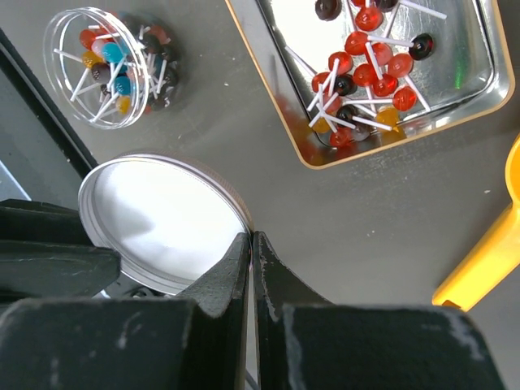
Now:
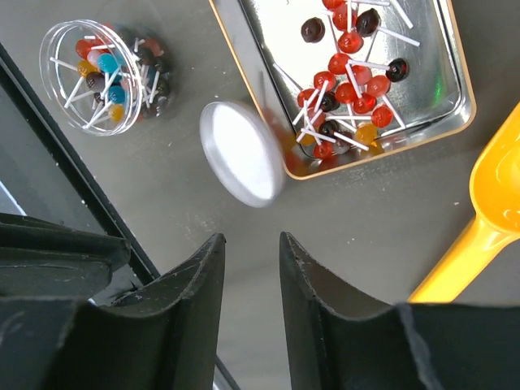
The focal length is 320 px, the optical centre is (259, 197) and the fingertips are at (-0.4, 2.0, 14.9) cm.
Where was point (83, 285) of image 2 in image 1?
[91, 279]
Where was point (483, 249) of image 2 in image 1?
[518, 241]
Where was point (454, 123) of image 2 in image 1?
[487, 102]
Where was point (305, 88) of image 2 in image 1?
[319, 71]
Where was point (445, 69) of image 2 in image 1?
[475, 43]
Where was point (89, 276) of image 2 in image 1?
[97, 270]
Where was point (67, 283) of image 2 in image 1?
[74, 277]
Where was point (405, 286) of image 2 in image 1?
[428, 283]
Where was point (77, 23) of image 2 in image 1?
[80, 12]
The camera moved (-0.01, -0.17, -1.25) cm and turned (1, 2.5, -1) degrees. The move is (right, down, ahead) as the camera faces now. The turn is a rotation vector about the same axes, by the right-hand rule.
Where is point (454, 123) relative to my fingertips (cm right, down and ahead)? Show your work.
Match in image 1: (487, 102)
Lens distortion: small
Corrected for the turn = (487, 102) rotated by (-1, -2.5, 1) degrees = (467, 114)
Disparity in x = 467 - 454 = 13 px
Pixels from centre = 467 - 259 = 208 px
Depth = (focal length · move right - pixels from centre · move ahead) / disparity = (320 · (-0.01) - 208 · (-1.25)) / 13 = (-3.2 - (-260)) / 13 = 256.8 / 13 = 19.8 cm
Right of the camera ≈ 12.2 cm
Down from the camera ≈ -4.7 cm
Offset = (right, down, depth) - fingertips = (12.2, -4.7, 19.8) - (-0.4, 2.0, 14.9) = (12.6, -6.7, 4.9) cm
Would closing now pinch that exact spot? no
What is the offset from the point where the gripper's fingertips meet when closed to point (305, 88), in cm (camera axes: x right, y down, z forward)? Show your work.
Match in image 1: (319, 71)
Lens distortion: small
Corrected for the turn = (319, 71) rotated by (-1, -2.5, 1) degrees = (306, 79)
Disparity in y = 79 - 88 = -9 px, too small to triangulate
Estimated depth ≈ 23.8 cm
Right of the camera = (x - centre x) · depth / focal length = (305 - 259) · 23.8 / 320 = 3.4 cm
Down from the camera = (y - centre y) · depth / focal length = (88 - 197) · 23.8 / 320 = -8.1 cm
Offset = (right, down, depth) - fingertips = (3.4, -8.1, 23.8) - (-0.4, 2.0, 14.9) = (3.8, -10.1, 8.9) cm
Would closing now pinch that exact spot? no
